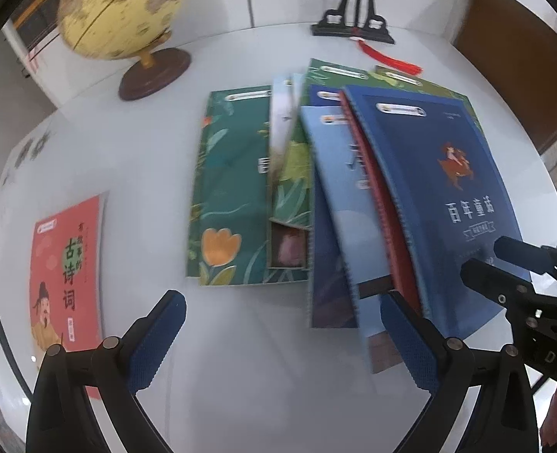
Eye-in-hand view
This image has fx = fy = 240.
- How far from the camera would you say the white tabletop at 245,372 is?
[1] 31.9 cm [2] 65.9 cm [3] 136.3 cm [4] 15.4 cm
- [4]
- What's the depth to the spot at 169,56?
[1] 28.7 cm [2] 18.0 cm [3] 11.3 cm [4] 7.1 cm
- [1]
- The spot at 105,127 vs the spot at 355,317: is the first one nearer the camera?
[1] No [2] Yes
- [1]
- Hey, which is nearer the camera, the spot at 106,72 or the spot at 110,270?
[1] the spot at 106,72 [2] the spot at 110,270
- [2]
